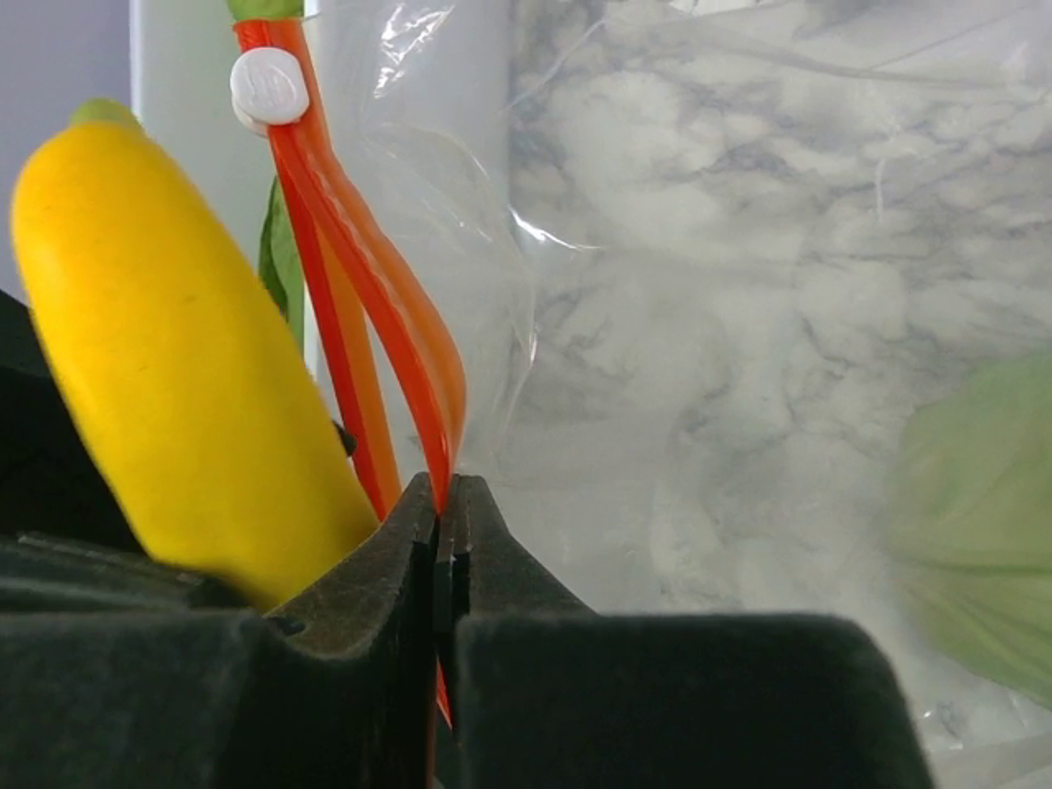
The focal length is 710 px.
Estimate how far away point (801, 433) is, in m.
0.30
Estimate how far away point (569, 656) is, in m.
0.03
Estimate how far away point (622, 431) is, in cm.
37.1
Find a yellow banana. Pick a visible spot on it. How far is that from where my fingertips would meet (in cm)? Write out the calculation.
Where the fingertips would meet: pixel (449, 487), depth ~ 14.9 cm
Yellow banana: pixel (188, 390), depth ~ 10.7 cm
Forward = object depth - fingertip depth = 10.7 - 14.9 = -4.2 cm
Right of the fingertips ~ -3.8 cm
Down from the fingertips ~ -2.0 cm
Distance = sqrt(forward**2 + right**2 + down**2) = sqrt((-4.2)**2 + (-3.8)**2 + (-2.0)**2) = 6.0 cm
